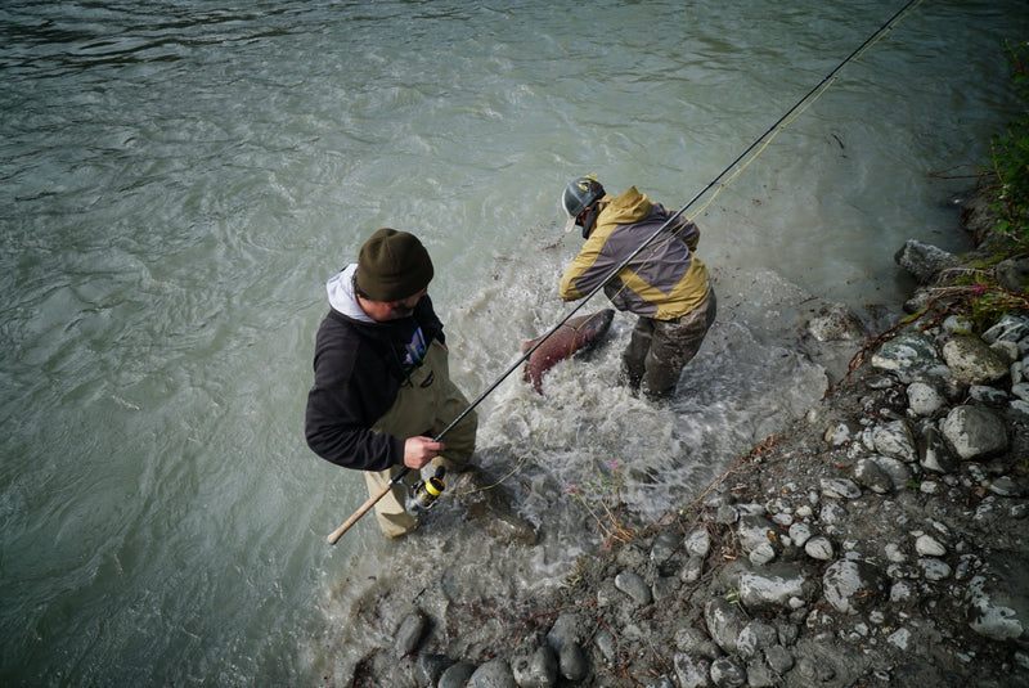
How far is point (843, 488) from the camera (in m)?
3.393
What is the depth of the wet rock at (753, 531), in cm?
334.0
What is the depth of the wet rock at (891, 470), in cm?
338.3
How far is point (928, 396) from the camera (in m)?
3.719
